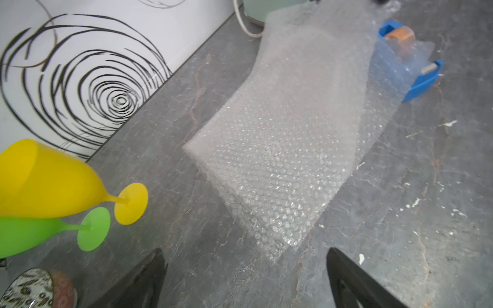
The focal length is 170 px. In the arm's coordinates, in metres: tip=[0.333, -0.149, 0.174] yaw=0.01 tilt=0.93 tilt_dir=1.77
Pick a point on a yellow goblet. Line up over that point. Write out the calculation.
Yellow goblet: at (50, 186)
Spot straight below the gripper: (275, 246)
Gap right in the image ≈ -0.229 m
Gap up in the image ≈ 0.058 m
Image right, in the arm's axes = (cos(yaw), sin(yaw)) = (cos(0.01), sin(0.01)) = (1.000, 0.010)
Image up, in the arm's axes = (-sin(yaw), cos(yaw)) = (-0.010, 1.000)
Move = gap right × image right + gap up × image up = -0.229 × (1.000, 0.010) + 0.058 × (-0.010, 1.000) = (-0.230, 0.056) m
Target = tip + move = (0.333, -0.149) + (-0.230, 0.056) = (0.103, -0.093) m
Distance to move = √((-0.230)² + 0.056²) = 0.237 m
Lined up before the move (within 0.02 m)? 0.237 ≥ 0.02, so no
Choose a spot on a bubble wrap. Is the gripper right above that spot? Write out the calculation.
Bubble wrap: at (280, 148)
Spot straight below the gripper: (275, 246)
Gap right in the image ≈ 0.020 m
Gap up in the image ≈ 0.140 m
Image right, in the arm's axes = (cos(yaw), sin(yaw)) = (cos(0.01), sin(0.01)) = (1.000, 0.010)
Image up, in the arm's axes = (-sin(yaw), cos(yaw)) = (-0.010, 1.000)
Move = gap right × image right + gap up × image up = 0.020 × (1.000, 0.010) + 0.140 × (-0.010, 1.000) = (0.019, 0.140) m
Target = tip + move = (0.333, -0.149) + (0.019, 0.140) = (0.352, -0.009) m
Distance to move = √(0.019² + 0.140²) = 0.141 m
Lined up (within 0.02 m)? 0.141 ≥ 0.02, so no
